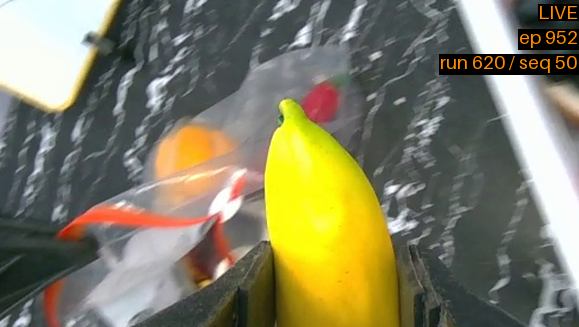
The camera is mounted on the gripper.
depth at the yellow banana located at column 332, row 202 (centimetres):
12.7
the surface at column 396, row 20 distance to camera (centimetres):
43.5
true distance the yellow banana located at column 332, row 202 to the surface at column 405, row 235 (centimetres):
28.7
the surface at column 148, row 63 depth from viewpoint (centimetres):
60.0
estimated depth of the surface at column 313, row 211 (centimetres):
12.8
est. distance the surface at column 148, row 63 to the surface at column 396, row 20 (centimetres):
29.4
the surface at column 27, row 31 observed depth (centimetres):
61.4
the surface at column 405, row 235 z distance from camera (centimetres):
39.8
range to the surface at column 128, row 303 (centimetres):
32.8
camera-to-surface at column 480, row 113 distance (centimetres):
38.0
